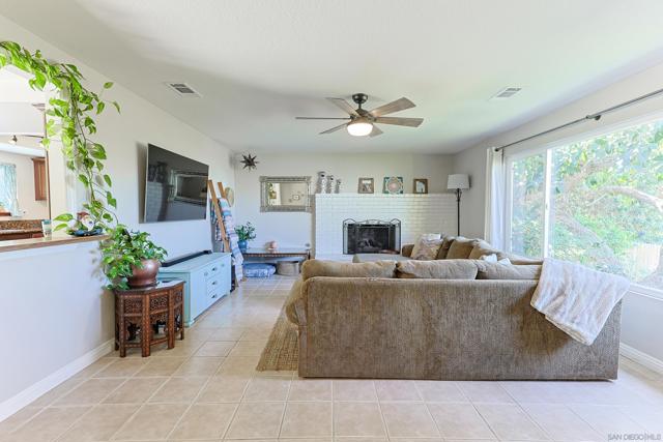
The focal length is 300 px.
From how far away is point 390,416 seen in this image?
1.76 meters

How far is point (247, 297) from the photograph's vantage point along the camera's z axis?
13.8 ft

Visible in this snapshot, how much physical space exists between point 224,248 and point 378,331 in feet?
11.0

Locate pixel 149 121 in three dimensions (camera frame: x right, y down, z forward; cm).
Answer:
(-190, -104, 315)

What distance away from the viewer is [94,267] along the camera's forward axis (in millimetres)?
2395

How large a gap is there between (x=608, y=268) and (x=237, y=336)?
11.5ft

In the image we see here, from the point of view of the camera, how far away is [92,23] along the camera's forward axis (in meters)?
1.80

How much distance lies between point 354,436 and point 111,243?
2.36 m

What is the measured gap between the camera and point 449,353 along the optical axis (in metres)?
2.12

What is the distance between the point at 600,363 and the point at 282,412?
7.19 ft

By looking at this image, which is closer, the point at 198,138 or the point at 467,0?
the point at 467,0

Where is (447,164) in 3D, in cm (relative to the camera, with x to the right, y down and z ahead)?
(234, -116, 612)

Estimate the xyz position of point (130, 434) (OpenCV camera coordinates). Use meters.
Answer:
(-1.08, 1.14, 1.61)

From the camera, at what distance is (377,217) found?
19.6 ft

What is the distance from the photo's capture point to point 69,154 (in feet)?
7.14

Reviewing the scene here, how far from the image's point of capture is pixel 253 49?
2.07 meters

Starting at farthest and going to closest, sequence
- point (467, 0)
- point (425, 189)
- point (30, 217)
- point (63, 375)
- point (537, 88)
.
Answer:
point (425, 189) → point (30, 217) → point (537, 88) → point (63, 375) → point (467, 0)

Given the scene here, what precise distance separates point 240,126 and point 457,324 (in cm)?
347

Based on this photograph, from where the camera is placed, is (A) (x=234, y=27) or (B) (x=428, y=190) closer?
(A) (x=234, y=27)

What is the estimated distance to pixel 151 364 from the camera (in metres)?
2.35

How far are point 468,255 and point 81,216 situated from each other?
12.6 ft

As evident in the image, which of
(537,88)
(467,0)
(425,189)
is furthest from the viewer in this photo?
(425,189)

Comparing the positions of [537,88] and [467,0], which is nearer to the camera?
[467,0]
